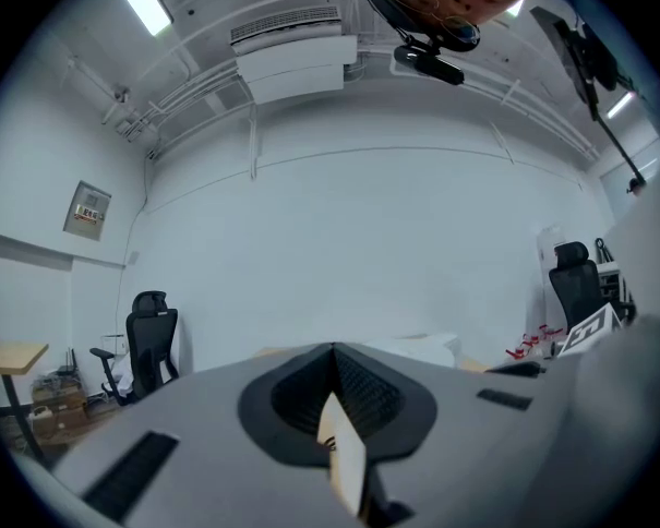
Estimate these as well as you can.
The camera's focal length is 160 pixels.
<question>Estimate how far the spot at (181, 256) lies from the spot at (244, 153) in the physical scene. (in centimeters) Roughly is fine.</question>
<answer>The distance is about 101 centimeters.</answer>
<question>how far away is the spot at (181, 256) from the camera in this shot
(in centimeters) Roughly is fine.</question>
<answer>Somewhere near 107 centimeters.</answer>
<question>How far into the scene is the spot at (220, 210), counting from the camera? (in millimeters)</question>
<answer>1088 millimeters or so.</answer>
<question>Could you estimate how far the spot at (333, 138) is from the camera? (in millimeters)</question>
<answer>About 1099 millimeters.</answer>
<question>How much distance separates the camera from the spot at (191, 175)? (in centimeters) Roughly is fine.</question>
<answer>120 centimeters or so.</answer>
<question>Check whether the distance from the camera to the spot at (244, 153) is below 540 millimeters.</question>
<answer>No</answer>
